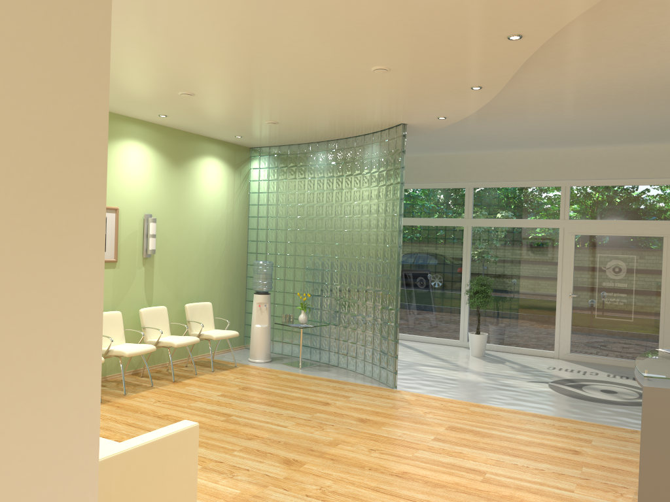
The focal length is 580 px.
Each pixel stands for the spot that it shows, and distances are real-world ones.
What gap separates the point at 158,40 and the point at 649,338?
8384mm

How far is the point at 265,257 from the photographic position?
31.1ft

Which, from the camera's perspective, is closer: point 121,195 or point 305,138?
point 121,195

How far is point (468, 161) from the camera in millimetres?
10412

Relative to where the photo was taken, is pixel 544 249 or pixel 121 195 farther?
pixel 544 249

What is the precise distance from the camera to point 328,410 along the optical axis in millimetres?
6296

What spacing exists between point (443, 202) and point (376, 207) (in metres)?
3.28

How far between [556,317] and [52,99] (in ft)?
30.2

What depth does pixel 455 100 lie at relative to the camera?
19.8 feet

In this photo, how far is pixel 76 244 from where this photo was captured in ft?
7.14

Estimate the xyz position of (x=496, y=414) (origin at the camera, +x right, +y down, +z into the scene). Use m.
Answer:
(1.78, 1.80, 6.39)

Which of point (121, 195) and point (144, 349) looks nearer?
point (144, 349)

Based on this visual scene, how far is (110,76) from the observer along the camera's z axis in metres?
5.58

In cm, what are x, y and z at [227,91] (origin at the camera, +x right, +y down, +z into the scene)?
(-111, -165, 598)

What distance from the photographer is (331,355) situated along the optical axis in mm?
8618

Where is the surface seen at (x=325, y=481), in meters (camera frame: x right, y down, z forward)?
(-0.07, 1.77, 4.44)

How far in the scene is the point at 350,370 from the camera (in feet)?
27.2

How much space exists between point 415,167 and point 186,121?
4762mm

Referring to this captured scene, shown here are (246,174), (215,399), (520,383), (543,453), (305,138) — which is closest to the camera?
(543,453)

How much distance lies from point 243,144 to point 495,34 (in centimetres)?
585

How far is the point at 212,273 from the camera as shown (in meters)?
8.95

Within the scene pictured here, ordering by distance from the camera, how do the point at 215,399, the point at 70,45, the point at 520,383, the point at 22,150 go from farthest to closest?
the point at 520,383
the point at 215,399
the point at 70,45
the point at 22,150

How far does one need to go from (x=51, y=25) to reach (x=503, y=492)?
4.15 meters
